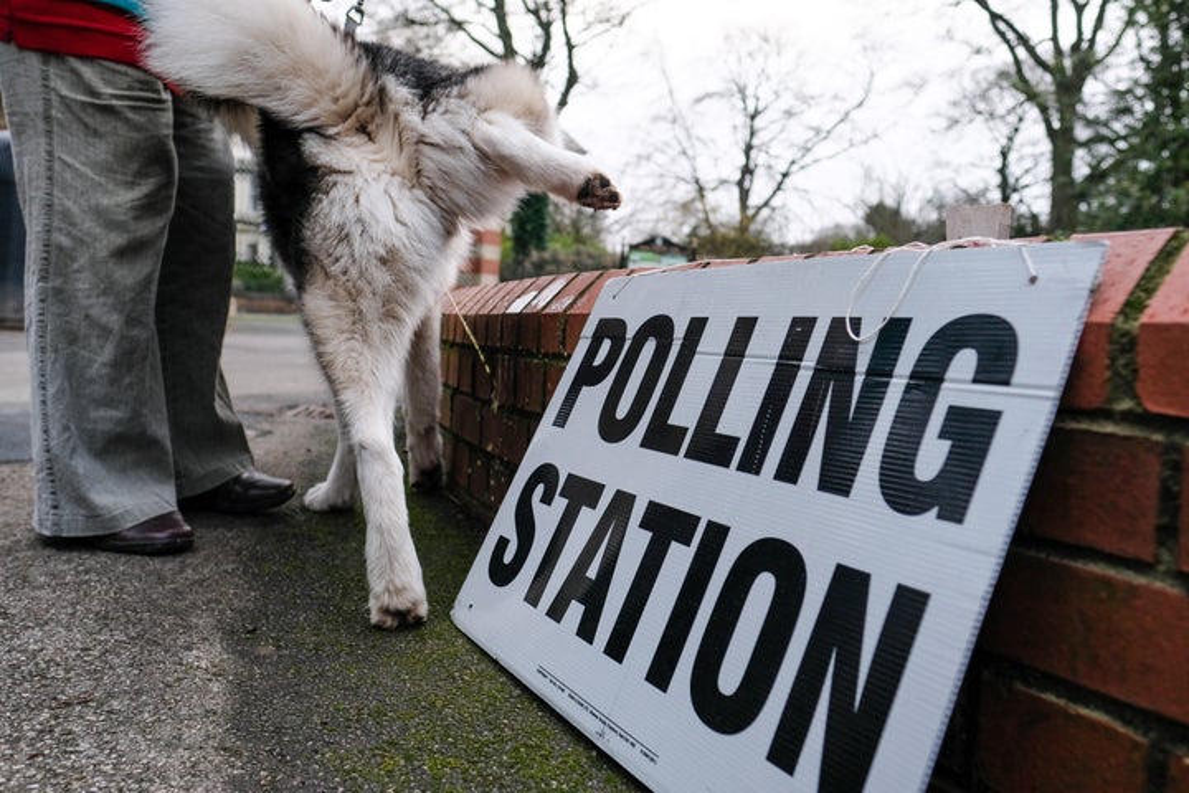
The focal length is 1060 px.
Please report the distance between the lens and the red brick at pixel (1108, 311). (Unit: feet) Just the number.

2.7

What depth does the camera see the leather shoe at pixel (241, 494) at in feet? Just the number.

5.6

Say the depth of the black shoe at pixel (137, 537). (Unit: feet) Just the number.

4.7

